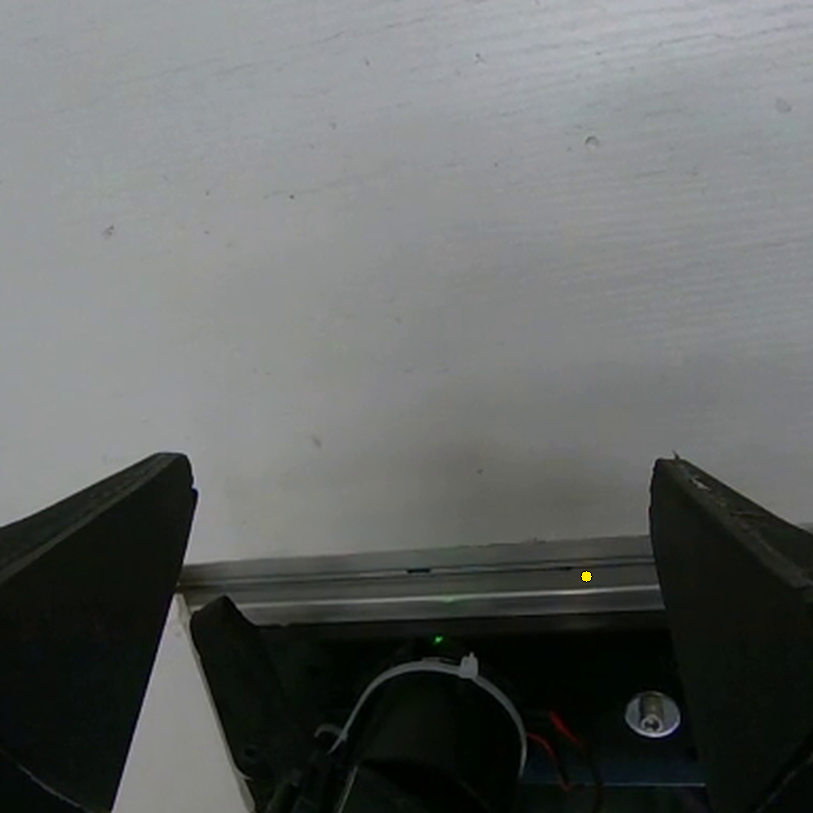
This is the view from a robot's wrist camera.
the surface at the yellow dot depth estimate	29.4cm
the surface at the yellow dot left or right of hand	right
